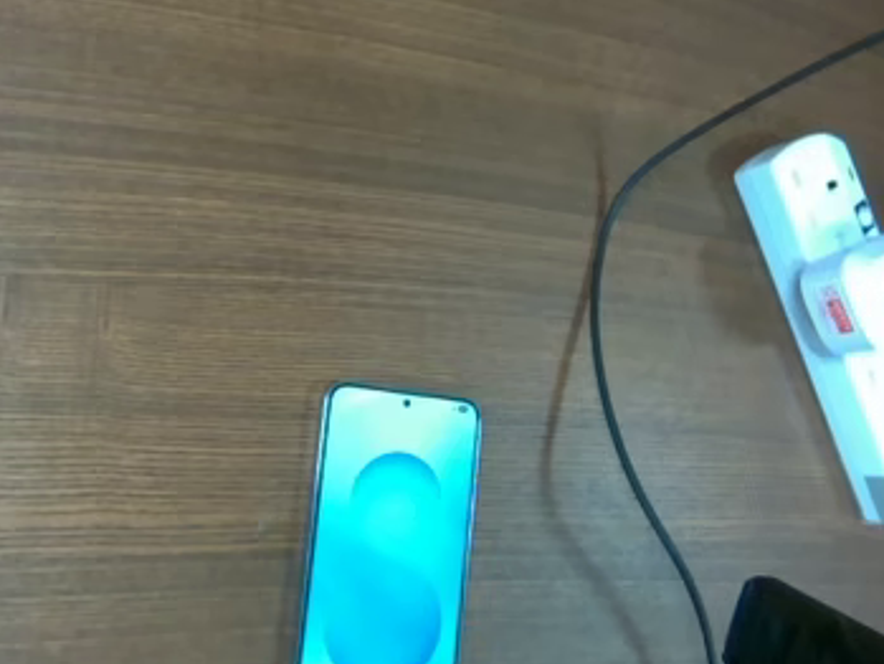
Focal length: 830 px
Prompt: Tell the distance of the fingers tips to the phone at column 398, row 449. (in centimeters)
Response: It measures 24.9 cm.

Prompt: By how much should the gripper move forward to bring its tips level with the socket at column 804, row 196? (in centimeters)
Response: 32.9 cm more.

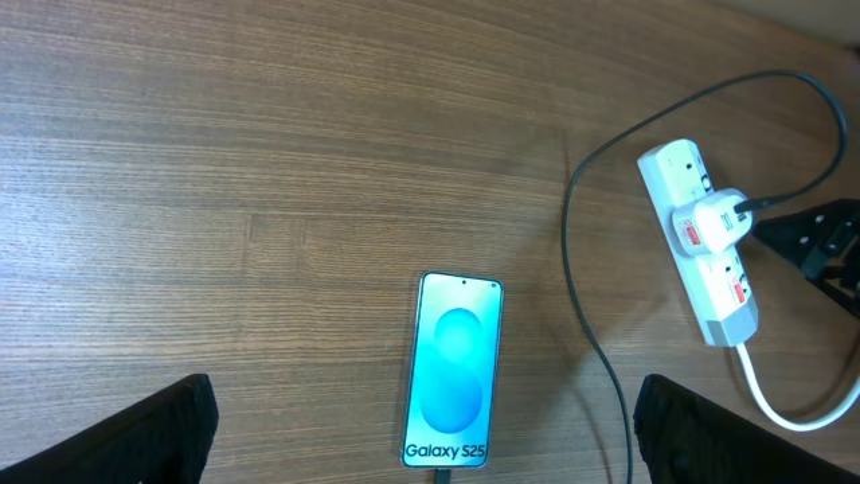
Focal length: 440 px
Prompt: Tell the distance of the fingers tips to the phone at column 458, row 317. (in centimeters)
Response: It measures 24.8 cm.

